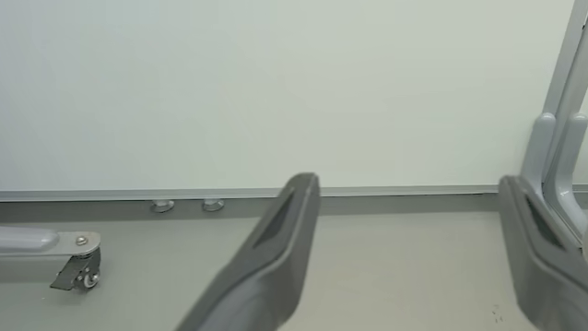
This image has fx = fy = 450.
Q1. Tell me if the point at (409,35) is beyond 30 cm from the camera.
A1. Yes.

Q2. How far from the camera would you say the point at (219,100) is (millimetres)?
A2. Around 731 mm.

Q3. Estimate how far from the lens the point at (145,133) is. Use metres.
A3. Around 0.762 m.

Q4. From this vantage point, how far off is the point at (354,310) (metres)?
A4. Around 0.682 m.

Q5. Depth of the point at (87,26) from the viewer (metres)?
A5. Around 0.673 m.

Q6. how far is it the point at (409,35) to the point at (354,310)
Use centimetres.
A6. Around 42.7 cm.

